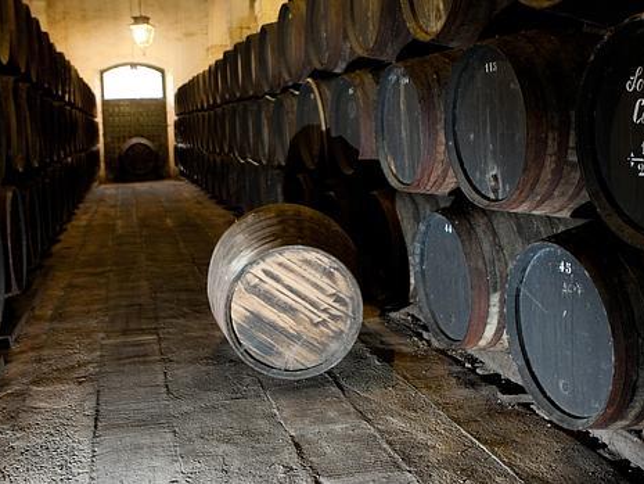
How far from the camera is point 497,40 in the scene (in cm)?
275

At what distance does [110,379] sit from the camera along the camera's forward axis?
3.55m

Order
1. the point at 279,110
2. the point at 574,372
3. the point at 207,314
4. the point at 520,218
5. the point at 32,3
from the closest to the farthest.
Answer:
the point at 574,372, the point at 520,218, the point at 207,314, the point at 279,110, the point at 32,3

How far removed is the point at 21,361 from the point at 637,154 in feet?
10.7

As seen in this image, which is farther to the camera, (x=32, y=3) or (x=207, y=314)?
(x=32, y=3)

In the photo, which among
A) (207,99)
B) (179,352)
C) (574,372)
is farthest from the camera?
(207,99)

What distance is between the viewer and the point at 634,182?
2120 mm

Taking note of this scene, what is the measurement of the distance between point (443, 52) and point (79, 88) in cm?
1059

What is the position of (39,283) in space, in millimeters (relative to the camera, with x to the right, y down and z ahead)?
(-2376, 350, 5781)

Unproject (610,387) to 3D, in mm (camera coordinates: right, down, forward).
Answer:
(897, 454, 2244)

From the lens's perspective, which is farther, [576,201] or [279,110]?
[279,110]

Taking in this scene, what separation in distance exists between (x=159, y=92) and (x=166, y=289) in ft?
52.4

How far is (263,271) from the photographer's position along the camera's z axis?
3.35m

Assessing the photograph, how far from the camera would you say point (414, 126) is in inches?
150

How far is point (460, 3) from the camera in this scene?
3.19 meters

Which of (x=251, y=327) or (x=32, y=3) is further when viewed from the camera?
(x=32, y=3)

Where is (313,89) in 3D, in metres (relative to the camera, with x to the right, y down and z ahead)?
(-0.07, -1.19, 5.49)

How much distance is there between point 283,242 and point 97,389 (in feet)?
3.86

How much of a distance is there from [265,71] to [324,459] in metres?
5.27

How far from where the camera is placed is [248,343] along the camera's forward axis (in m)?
3.36

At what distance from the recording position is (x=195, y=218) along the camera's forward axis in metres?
10.2

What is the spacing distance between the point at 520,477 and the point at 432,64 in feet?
6.81

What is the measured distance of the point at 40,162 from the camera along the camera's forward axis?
256 inches
